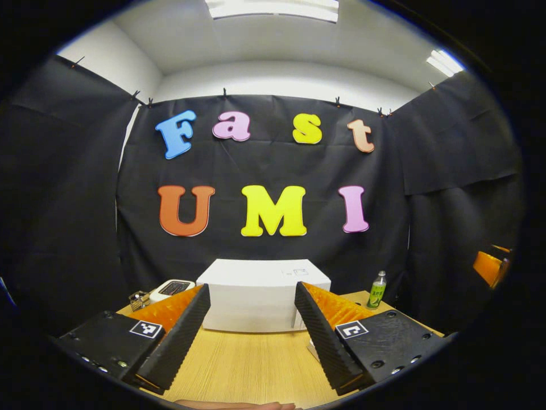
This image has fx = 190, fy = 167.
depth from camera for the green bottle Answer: 55.3 cm.
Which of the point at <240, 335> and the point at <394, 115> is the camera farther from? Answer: The point at <394, 115>.
